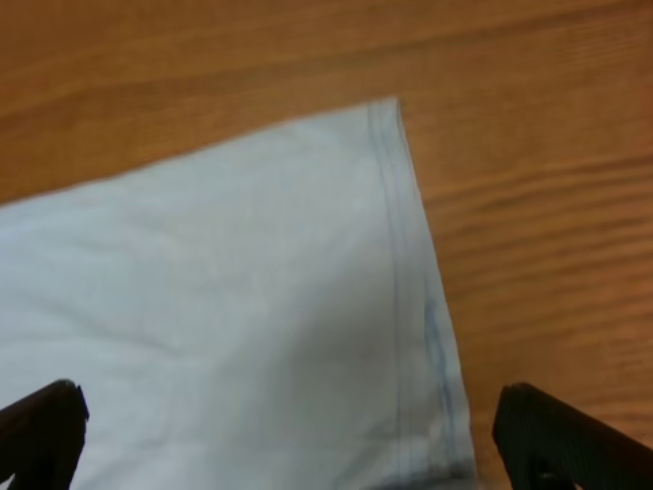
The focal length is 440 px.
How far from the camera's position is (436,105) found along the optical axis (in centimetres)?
24.6

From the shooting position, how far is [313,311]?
0.24m

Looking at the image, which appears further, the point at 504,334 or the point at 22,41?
the point at 22,41

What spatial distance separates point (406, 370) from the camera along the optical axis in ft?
0.79

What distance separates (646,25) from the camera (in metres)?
0.24

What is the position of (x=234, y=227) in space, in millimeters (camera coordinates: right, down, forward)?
(-53, -10, 249)

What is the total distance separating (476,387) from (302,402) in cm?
9.2

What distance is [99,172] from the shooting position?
256 mm

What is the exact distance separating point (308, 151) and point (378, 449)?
167 mm

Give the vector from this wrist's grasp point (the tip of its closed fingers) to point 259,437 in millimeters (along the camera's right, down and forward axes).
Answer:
(-30, 73, 149)

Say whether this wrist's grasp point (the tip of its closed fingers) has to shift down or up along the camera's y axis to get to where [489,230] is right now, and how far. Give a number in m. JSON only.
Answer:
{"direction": "up", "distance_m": 0.042}

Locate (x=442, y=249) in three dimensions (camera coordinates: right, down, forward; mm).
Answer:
(62, 2, 242)

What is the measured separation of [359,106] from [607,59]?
5.13 inches

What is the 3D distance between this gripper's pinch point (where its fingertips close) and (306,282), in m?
0.15

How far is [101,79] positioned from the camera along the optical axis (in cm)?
25.9

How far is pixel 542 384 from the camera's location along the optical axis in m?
0.24

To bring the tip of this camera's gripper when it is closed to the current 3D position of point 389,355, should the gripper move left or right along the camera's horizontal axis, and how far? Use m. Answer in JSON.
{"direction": "right", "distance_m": 0.042}

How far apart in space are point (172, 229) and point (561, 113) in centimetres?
22.2

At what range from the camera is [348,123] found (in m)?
0.25

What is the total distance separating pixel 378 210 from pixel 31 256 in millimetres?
211

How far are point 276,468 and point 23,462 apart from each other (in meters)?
0.19

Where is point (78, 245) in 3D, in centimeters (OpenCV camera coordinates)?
(-15.0, 0.0, 25.5)

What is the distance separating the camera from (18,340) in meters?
0.25

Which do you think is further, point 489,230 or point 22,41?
point 22,41

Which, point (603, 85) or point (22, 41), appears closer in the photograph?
point (603, 85)
